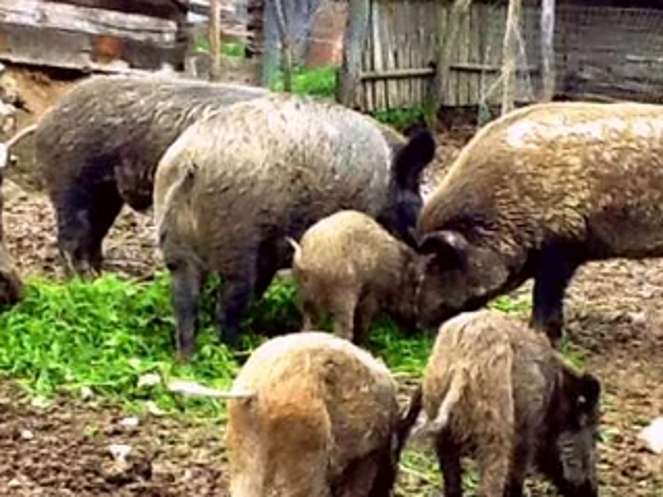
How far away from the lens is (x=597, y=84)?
83.4ft

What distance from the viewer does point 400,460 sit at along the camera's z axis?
624cm

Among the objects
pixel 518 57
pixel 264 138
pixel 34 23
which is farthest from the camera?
pixel 518 57

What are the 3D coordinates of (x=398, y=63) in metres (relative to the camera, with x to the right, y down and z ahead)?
(0.80, -2.23, 21.00)

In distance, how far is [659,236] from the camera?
8.51m

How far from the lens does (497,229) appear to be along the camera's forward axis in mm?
8189

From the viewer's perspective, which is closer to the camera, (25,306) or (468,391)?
(468,391)

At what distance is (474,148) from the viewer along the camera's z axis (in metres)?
8.54

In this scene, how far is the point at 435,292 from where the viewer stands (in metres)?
8.09

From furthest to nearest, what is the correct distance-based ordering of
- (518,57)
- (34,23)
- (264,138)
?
(518,57), (34,23), (264,138)

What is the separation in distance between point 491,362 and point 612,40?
21.4 meters

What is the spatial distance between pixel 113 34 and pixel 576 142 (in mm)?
9379

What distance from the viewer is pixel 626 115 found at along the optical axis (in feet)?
28.1

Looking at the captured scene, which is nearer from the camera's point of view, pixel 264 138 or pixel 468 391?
pixel 468 391

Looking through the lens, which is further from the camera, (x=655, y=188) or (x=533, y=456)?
(x=655, y=188)

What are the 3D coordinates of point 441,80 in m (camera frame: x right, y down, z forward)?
(1.37, -2.09, 21.55)

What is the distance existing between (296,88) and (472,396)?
15.7m

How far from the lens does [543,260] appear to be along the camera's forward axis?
329 inches

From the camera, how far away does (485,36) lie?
2244 centimetres

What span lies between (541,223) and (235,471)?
3509 mm

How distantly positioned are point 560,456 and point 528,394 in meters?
0.46

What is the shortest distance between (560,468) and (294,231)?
2295 mm

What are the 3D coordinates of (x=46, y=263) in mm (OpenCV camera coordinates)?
(-1685, 86, 10374)
